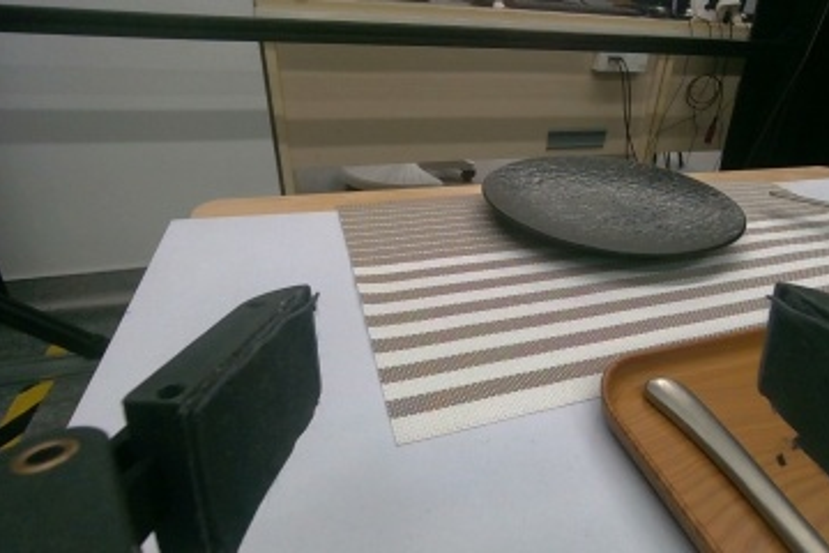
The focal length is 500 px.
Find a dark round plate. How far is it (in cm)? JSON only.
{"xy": [606, 203], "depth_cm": 43.0}
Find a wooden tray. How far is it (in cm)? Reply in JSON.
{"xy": [712, 362], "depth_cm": 25.4}
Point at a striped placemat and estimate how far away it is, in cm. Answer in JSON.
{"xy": [505, 314], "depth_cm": 28.6}
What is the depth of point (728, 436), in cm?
20.3
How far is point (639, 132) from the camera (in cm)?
167.2
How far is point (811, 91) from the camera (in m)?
1.345
